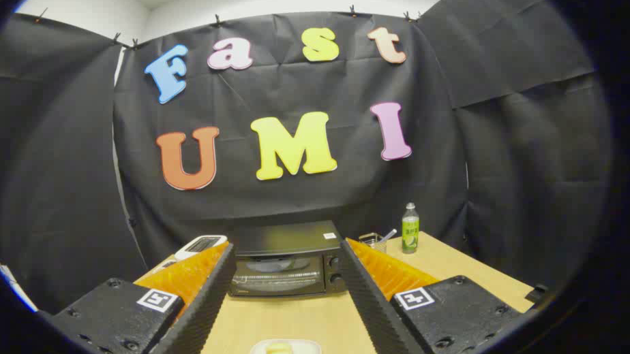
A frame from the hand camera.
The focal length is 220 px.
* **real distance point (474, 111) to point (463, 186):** 44.4 centimeters
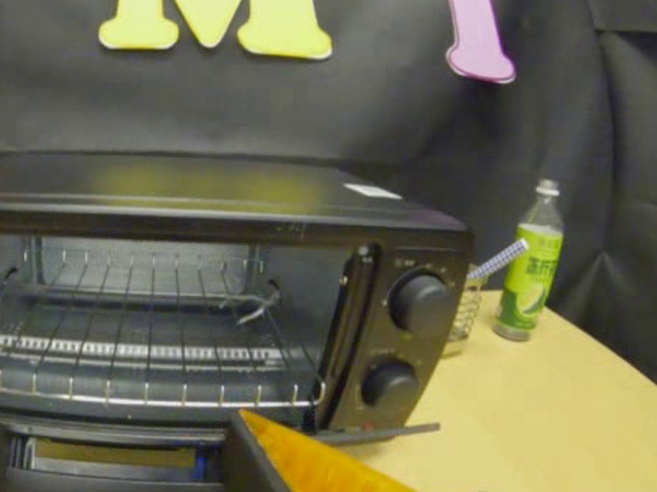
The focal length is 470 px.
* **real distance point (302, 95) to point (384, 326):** 50.4 centimeters
